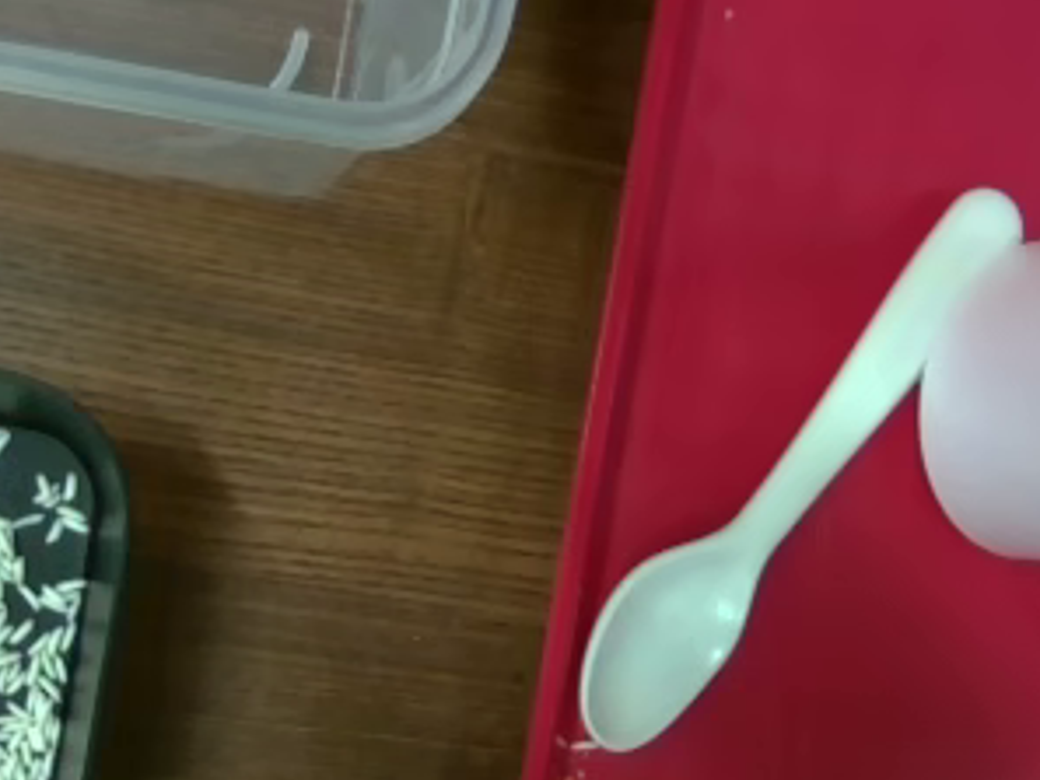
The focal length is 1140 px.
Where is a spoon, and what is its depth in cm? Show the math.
Location: (670, 624)
Endpoints: (589, 726), (1009, 201)
Span in the image = √((1009 - 589)² + (726 - 201)²) = 672 px
True span ≈ 15.7 cm
Depth = focal length × true span / span in the image = 1140 × 15.7 / 672 = 26.6 cm
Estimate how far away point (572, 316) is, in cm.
25.9
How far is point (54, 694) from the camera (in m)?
0.242
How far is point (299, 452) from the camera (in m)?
0.251
